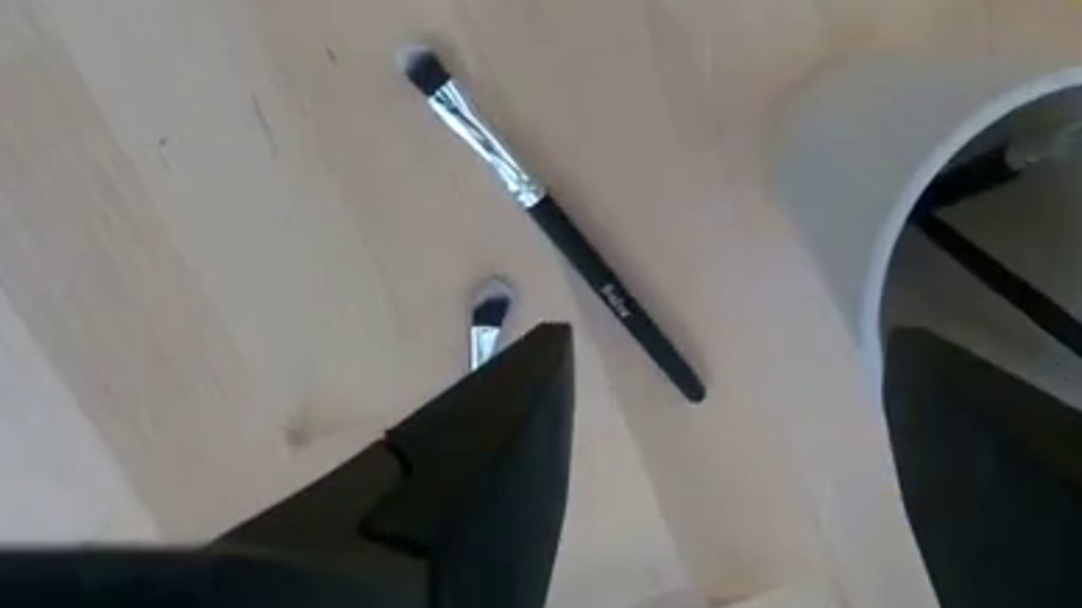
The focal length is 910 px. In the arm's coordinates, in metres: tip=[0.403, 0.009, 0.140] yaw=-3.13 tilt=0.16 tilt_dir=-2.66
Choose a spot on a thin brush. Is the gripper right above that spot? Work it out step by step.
Thin brush: at (1013, 288)
Going straight down, the gripper lands at: (618, 122)
Gap right in the image ≈ 0.079 m
Gap up in the image ≈ -0.024 m
Image right, in the arm's axes = (cos(yaw), sin(yaw)) = (cos(-3.13), sin(-3.13)) = (-1.000, -0.012)
Image up, in the arm's axes = (-sin(yaw), cos(yaw)) = (0.012, -1.000)
Move = gap right · image right + gap up · image up = 0.079 · (-1.000, -0.012) + (-0.024) · (0.012, -1.000) = (-0.079, 0.023) m
Target = tip + move = (0.403, 0.009) + (-0.079, 0.023) = (0.324, 0.032) m
Distance to move = √((-0.079)² + 0.023²) = 0.082 m
Lined up (within 0.02 m)? 0.082 ≥ 0.02, so no
